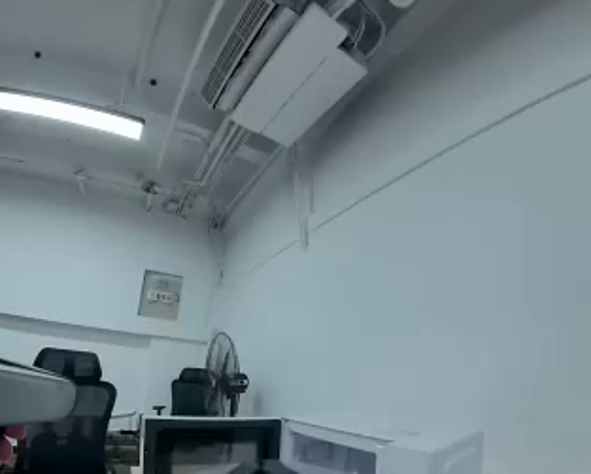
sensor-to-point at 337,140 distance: 2.2 meters
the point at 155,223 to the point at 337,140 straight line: 2.3 meters
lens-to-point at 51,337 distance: 2.2 meters
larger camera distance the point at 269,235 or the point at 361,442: the point at 269,235
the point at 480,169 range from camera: 1.1 meters
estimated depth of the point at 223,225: 3.7 meters
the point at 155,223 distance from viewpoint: 3.2 meters
